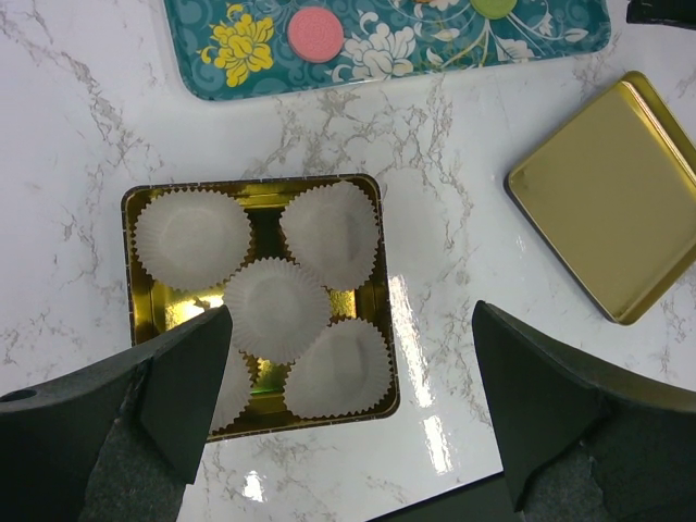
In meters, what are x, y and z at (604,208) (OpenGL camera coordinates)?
(0.229, 0.050, -0.386)

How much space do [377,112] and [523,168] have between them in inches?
5.39

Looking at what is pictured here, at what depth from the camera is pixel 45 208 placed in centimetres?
30.6

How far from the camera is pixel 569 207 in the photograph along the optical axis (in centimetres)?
37.9

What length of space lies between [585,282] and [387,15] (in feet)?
0.945

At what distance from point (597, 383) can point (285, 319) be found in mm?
242

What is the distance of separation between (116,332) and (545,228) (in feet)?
1.173

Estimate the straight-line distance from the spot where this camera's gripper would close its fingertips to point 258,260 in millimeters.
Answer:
174

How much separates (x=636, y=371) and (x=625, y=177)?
0.587ft

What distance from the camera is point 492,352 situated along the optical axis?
0.423ft

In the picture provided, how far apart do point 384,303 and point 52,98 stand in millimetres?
287

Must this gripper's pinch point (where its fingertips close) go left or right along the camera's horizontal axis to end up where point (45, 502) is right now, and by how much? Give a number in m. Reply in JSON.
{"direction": "left", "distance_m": 0.046}

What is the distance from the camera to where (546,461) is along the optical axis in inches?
3.65

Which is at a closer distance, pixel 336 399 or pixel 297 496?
pixel 336 399

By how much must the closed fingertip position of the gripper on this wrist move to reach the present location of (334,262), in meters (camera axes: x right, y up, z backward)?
(-0.013, 0.018, -0.161)

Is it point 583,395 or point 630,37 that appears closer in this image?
point 583,395

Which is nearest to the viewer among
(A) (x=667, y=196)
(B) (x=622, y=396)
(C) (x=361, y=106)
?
(B) (x=622, y=396)

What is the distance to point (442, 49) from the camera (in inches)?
14.30

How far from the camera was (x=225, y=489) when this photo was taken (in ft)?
1.047

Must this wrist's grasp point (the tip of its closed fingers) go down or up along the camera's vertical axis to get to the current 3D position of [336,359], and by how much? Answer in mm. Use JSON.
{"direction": "down", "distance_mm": 52}

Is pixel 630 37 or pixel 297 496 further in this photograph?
pixel 630 37

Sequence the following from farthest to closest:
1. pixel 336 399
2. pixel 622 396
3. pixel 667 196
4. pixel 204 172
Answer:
pixel 667 196 > pixel 204 172 > pixel 336 399 > pixel 622 396

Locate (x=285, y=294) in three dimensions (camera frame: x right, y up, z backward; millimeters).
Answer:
(-49, -23, -303)

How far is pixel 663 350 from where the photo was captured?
393 millimetres

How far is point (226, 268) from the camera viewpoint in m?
0.301

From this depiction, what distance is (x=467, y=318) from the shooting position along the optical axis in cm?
36.0

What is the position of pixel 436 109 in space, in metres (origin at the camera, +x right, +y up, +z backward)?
(0.071, 0.131, -0.364)
